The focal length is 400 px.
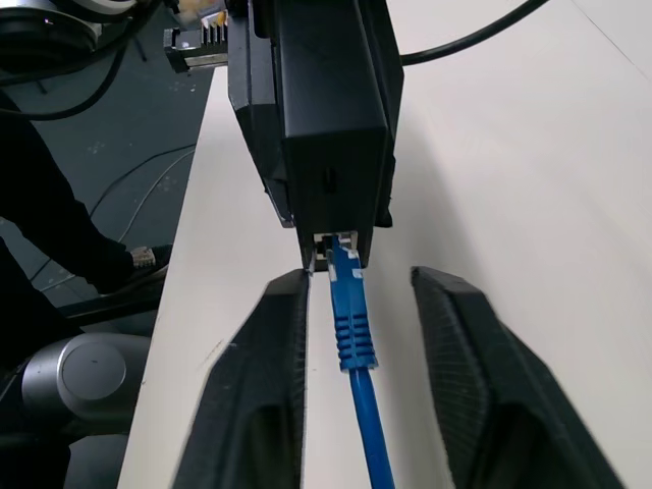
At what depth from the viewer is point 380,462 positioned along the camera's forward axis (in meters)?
0.087

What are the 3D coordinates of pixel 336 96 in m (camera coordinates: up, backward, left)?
(0.029, -0.080, -0.003)

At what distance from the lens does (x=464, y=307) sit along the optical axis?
7.3cm

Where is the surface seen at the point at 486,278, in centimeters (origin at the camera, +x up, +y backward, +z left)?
(-2.0, -23.7, -9.8)

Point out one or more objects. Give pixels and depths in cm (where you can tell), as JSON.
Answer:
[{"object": "still-seated blue Ethernet cable", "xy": [355, 326]}, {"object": "small black box", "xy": [332, 113], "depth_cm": 7.8}]

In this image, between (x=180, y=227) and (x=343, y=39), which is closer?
(x=343, y=39)

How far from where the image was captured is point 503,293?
23.0 cm

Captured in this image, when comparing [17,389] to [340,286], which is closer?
[340,286]

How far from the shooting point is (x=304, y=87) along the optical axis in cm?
8.1

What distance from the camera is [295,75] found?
0.270 feet

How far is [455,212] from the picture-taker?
0.268 meters

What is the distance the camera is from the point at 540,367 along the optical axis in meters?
0.063

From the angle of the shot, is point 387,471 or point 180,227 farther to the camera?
point 180,227

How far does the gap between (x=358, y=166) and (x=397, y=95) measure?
3.0 centimetres

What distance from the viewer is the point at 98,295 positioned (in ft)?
3.626

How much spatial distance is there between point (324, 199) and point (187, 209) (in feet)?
0.788

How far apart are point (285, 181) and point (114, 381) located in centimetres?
34.2

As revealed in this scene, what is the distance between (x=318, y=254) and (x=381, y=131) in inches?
1.73
